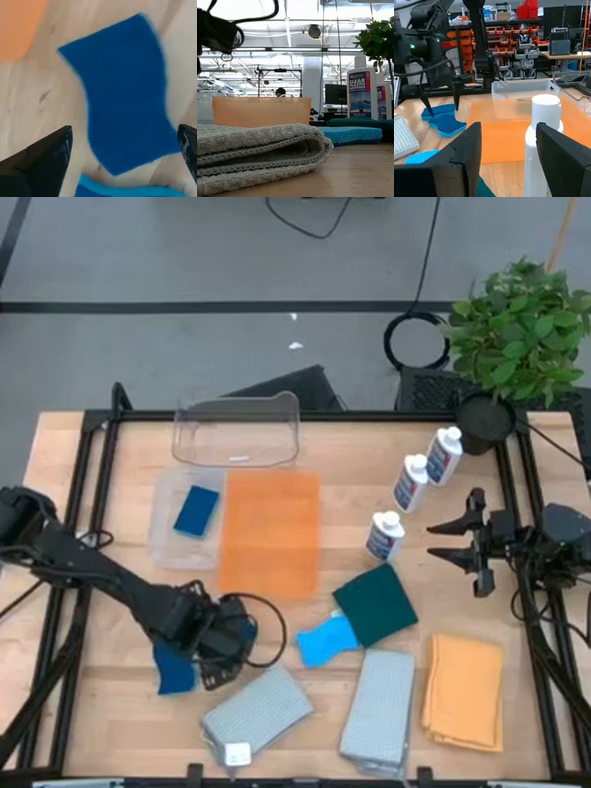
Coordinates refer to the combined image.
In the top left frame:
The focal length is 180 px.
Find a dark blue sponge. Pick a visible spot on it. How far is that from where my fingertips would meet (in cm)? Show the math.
Where the fingertips would meet: at (123, 130), depth ≈ 11.0 cm
Dark blue sponge: at (126, 93), depth ≈ 14.4 cm
Ahead = object depth - fingertip depth = 14.4 - 11.0 = 3.4 cm
Right of the fingertips ≈ 0.5 cm
Down from the fingertips ≈ -2.4 cm
Total distance = √(ahead² + right² + down²) = √(3.4² + 0.5² + (-2.4)²) = 4.2 cm
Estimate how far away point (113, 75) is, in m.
0.141
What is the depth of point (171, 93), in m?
0.145
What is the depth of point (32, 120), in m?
0.156
